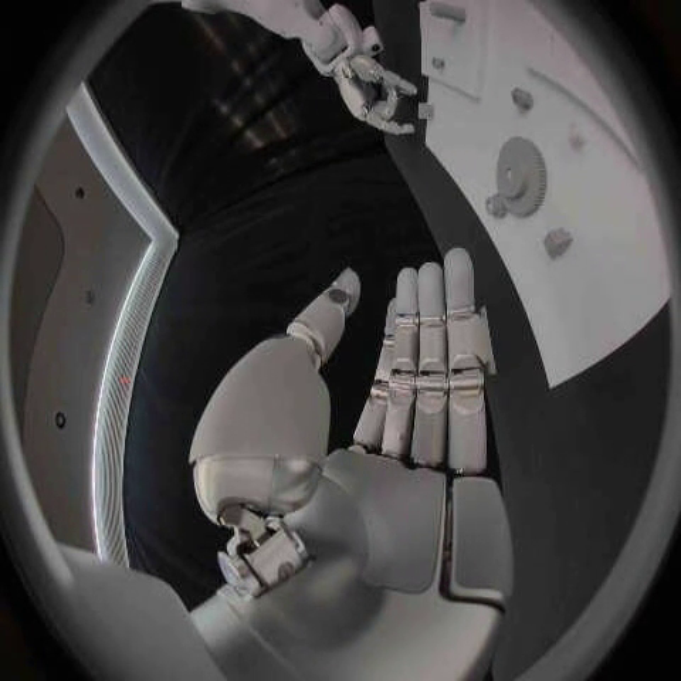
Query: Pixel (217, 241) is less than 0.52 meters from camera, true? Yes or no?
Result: No
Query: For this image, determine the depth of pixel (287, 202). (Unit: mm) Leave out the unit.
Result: 1086
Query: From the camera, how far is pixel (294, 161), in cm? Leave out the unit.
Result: 116.0
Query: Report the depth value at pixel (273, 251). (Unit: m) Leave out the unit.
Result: 0.920
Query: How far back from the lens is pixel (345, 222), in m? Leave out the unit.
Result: 0.929
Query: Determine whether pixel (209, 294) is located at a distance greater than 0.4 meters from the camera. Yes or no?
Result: Yes
